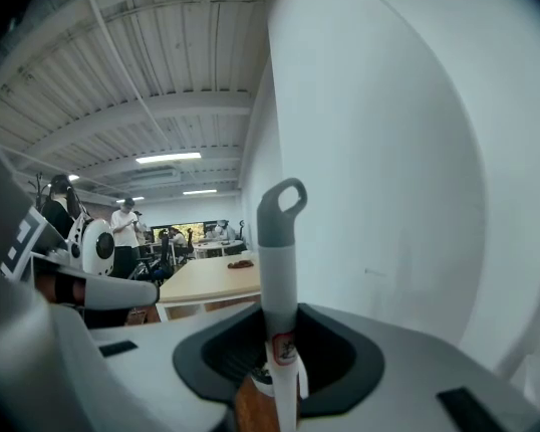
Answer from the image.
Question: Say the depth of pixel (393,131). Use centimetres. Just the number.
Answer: 15

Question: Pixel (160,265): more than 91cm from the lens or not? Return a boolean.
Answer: true

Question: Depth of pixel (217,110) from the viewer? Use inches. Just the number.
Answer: 75

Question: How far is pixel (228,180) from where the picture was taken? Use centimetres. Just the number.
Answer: 454

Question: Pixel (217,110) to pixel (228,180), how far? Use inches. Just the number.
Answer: 107

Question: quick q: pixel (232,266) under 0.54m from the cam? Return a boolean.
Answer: false

